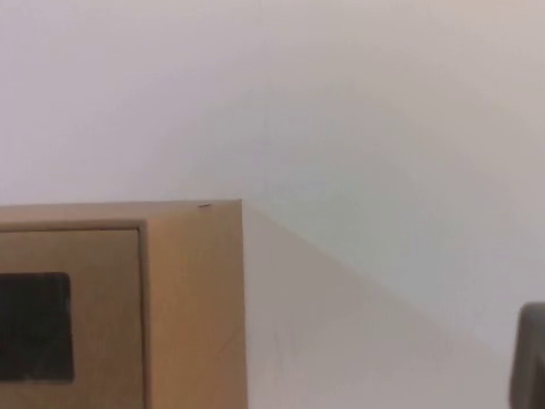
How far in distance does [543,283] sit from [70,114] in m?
0.539

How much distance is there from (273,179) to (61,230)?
321mm

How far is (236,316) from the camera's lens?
0.714 metres

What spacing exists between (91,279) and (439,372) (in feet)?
1.408

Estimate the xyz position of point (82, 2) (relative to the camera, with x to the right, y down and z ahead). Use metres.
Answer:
(-0.204, -0.217, 0.768)

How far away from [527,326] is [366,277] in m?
0.642

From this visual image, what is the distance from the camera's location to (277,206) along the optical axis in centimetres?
75.3

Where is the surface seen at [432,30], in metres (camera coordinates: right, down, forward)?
(0.166, -0.181, 0.724)

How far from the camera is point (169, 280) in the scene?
0.506m

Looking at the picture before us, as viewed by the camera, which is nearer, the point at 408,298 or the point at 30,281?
the point at 30,281

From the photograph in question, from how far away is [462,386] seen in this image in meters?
0.742

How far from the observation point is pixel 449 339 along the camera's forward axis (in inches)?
29.13

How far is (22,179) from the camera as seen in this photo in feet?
2.576

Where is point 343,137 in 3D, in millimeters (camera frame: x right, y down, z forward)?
(76, -71, 740)

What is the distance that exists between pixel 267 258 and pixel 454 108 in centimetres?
25.4

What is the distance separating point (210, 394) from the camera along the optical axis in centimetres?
61.6

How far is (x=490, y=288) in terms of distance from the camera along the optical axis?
28.81 inches

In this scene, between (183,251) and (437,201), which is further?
(437,201)

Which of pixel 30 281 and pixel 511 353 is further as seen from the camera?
pixel 511 353

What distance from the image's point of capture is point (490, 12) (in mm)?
717

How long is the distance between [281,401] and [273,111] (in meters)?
0.319
